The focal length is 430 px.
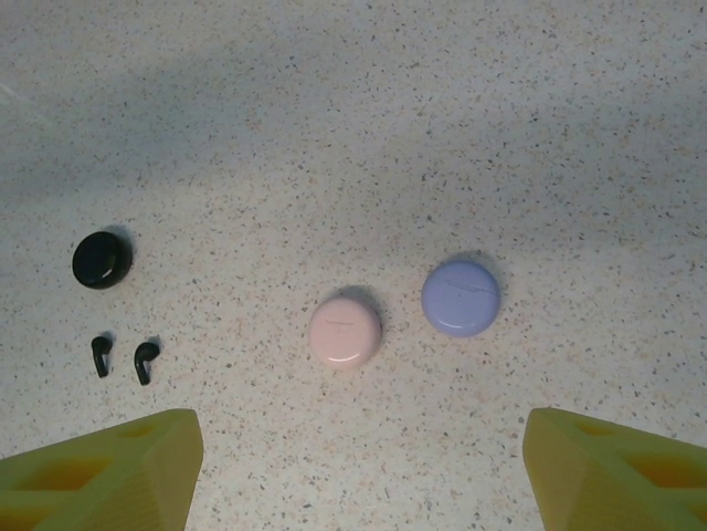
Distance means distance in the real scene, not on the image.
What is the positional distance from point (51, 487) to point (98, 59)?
1.598 ft

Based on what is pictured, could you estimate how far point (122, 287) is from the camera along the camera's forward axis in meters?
0.360

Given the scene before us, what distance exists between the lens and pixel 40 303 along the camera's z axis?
0.379 metres

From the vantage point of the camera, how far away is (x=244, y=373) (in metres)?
0.315

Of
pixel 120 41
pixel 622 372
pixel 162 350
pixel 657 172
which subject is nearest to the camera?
pixel 622 372

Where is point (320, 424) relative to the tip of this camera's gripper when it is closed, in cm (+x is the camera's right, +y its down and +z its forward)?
(-2.5, 7.0, 19.9)

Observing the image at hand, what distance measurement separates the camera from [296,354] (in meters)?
0.308

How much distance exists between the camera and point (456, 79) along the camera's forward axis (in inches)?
12.89

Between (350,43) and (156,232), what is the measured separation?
22.8 cm

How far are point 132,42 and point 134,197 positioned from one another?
17.1 centimetres

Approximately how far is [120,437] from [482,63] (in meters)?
0.340

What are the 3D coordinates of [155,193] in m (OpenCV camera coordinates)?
(-0.174, -0.067, 0.375)

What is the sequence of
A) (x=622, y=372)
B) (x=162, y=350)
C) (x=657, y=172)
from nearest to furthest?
1. (x=622, y=372)
2. (x=657, y=172)
3. (x=162, y=350)

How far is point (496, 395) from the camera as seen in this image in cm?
26.9

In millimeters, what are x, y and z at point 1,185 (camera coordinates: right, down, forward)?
(-352, -84, 426)

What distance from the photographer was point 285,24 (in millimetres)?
382

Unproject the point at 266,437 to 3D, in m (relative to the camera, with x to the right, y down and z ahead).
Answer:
(-0.061, 0.116, 0.299)

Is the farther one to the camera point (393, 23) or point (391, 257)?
point (393, 23)

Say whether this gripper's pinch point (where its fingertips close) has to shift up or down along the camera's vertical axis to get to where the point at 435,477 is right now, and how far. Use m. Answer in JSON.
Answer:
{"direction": "down", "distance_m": 0.094}

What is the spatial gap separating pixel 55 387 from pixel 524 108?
42.8 centimetres

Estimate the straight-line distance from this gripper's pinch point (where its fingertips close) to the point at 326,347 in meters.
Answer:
0.198

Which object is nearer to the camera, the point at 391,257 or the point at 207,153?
the point at 391,257

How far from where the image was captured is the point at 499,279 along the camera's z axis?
0.285m

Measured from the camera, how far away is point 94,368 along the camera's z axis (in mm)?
349

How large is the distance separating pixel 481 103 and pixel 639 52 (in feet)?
0.360

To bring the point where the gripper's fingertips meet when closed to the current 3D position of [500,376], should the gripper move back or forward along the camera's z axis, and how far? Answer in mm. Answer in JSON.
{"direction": "forward", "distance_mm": 178}

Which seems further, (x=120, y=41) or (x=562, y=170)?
(x=120, y=41)
